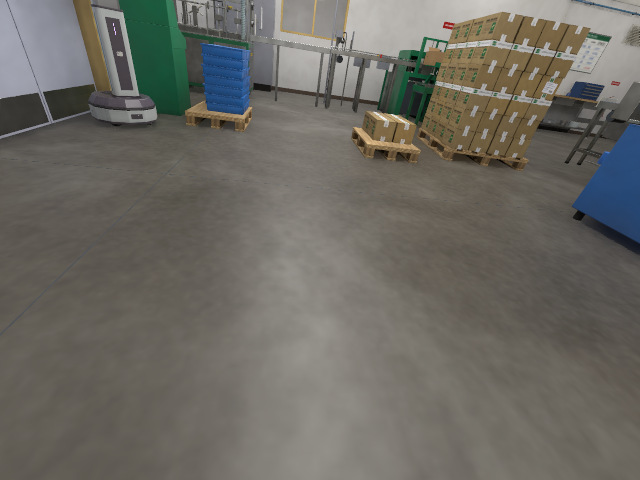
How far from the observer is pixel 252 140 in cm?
290.7

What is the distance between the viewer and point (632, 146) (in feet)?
6.291

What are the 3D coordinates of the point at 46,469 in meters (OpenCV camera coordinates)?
(-0.588, 0.494, 0.595)

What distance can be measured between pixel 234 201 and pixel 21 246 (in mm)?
949

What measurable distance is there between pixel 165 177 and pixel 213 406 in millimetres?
1618

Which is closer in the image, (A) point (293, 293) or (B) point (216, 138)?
(A) point (293, 293)

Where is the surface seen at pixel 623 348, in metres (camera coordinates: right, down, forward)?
(1.245, 0.445, 1.134)

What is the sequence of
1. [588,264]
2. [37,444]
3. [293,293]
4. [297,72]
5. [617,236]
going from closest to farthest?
1. [37,444]
2. [293,293]
3. [588,264]
4. [617,236]
5. [297,72]

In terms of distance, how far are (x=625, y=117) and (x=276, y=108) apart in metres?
4.788

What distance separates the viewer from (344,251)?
143.7 cm

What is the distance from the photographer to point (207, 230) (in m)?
1.423

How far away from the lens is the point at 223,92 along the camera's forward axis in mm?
3060

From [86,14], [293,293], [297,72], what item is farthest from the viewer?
[297,72]

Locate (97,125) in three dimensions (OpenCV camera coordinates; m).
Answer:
(-2.096, -1.078, 2.605)

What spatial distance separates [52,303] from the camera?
3.077 feet

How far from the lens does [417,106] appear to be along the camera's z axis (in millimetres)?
5632

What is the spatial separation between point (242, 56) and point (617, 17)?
9395mm

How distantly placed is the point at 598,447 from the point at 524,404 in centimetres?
18.9

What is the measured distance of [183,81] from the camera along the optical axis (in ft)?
11.024

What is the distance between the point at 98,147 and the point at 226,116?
50.79 inches

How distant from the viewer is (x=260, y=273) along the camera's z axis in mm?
1207

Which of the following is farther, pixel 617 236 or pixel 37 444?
pixel 617 236

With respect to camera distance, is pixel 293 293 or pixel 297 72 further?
pixel 297 72
